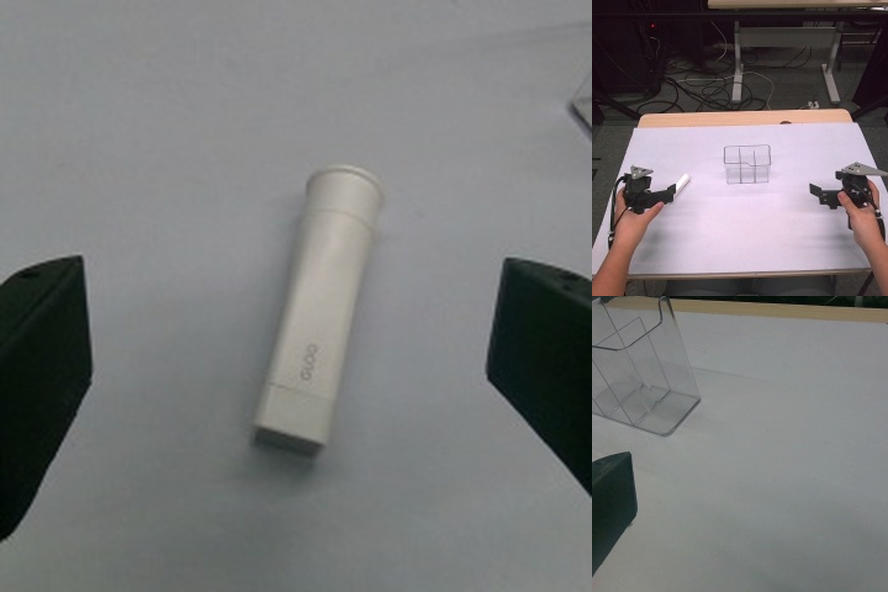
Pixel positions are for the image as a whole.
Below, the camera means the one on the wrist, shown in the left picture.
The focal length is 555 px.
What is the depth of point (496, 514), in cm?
15.0
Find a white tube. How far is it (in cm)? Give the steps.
Position in the image: (320, 310)
Edge pixels: (285, 299), (353, 315)
Span in pixels = sqrt((353 - 285)^2 + (315 - 299)^2) = 70 px
Real span ≈ 2.0 cm
Depth = focal length * real span / span in pixels = 555 * 2.0 / 70 = 15.9 cm
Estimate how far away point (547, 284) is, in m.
0.090
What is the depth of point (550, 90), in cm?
24.1
